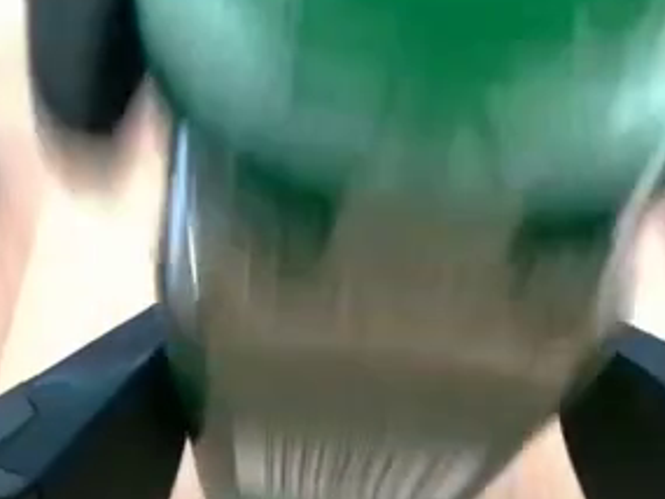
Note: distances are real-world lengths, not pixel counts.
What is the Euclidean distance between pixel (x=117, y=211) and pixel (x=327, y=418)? About 15.6 cm, straight-line.
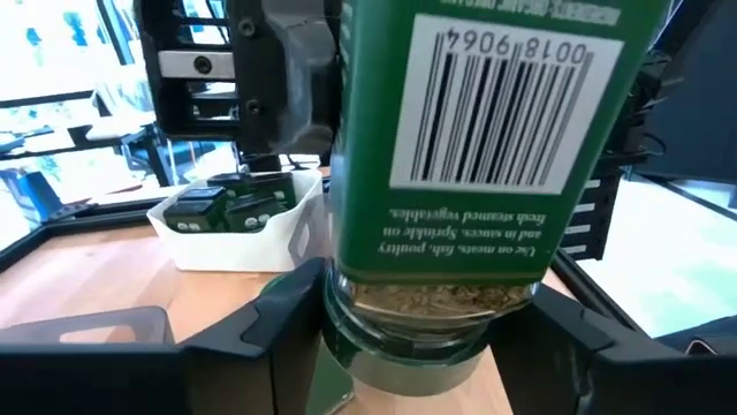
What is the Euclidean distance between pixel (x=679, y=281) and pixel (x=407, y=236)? About 210.4 cm, straight-line.
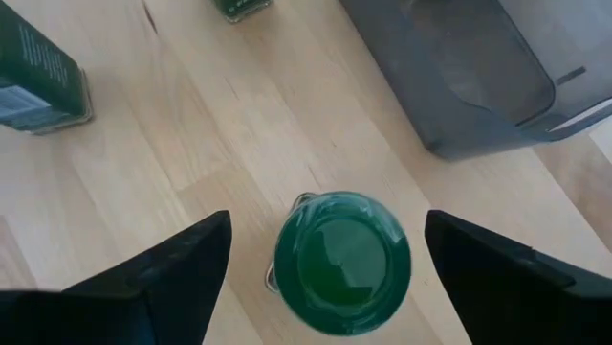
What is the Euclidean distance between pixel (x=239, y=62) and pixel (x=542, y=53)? About 23.5 cm, straight-line.
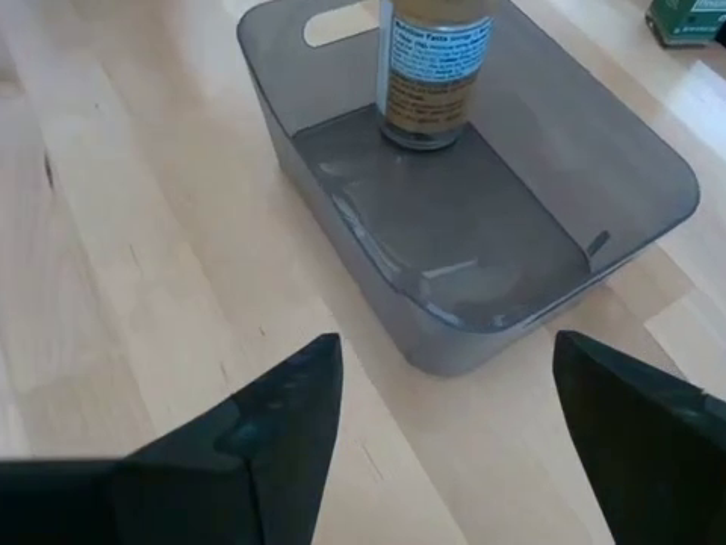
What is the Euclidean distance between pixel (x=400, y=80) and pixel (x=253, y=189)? About 10.4 cm, straight-line.
